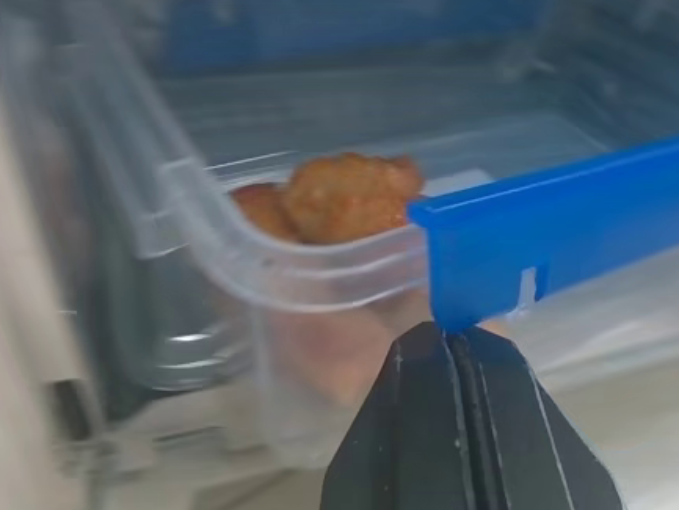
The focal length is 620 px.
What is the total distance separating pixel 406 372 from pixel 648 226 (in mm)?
66

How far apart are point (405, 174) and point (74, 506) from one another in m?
0.15

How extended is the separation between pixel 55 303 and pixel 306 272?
62 mm

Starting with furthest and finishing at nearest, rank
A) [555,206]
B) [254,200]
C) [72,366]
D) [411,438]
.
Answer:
[254,200] → [72,366] → [555,206] → [411,438]

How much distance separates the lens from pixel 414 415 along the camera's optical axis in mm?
67

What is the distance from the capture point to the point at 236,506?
178 millimetres

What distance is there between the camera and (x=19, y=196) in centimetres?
11.7

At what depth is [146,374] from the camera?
0.17 metres

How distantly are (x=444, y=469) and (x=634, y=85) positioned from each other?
0.29 meters

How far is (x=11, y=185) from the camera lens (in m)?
0.12

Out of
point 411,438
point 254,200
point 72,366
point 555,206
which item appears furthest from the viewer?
point 254,200

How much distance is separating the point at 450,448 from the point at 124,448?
125 mm

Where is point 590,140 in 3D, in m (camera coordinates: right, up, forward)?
(0.131, 0.060, 0.316)

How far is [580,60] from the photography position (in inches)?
12.91

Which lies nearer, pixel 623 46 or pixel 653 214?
pixel 653 214

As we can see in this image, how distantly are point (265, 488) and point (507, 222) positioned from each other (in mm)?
127

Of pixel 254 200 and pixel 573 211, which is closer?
pixel 573 211

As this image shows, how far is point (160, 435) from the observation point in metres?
0.17

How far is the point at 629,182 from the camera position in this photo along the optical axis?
0.334 feet

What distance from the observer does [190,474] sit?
16.6 centimetres

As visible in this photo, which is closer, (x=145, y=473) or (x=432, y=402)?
(x=432, y=402)

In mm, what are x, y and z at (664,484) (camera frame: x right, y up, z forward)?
(104, -74, 184)

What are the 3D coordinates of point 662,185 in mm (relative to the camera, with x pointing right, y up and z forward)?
(58, 13, 107)
